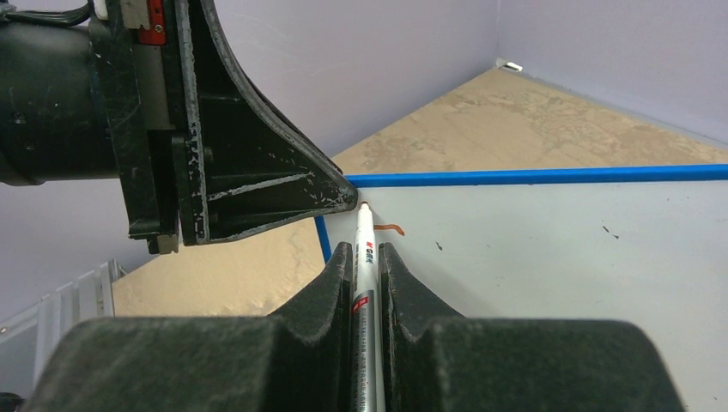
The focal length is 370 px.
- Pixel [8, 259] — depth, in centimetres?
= 44.7
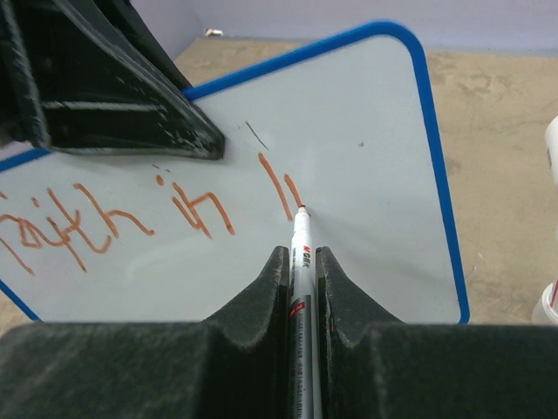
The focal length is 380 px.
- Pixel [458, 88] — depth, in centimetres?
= 42.7
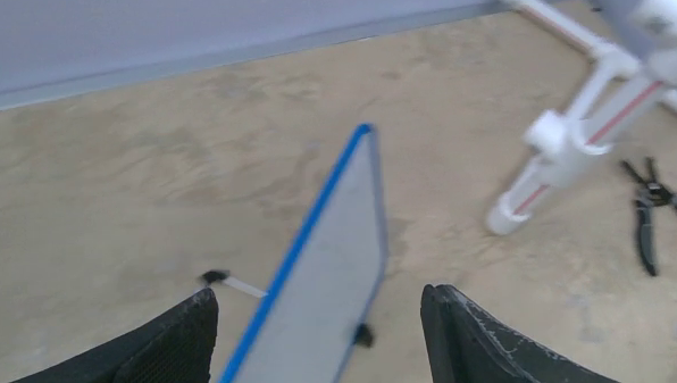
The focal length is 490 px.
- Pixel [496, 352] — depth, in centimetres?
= 9.0
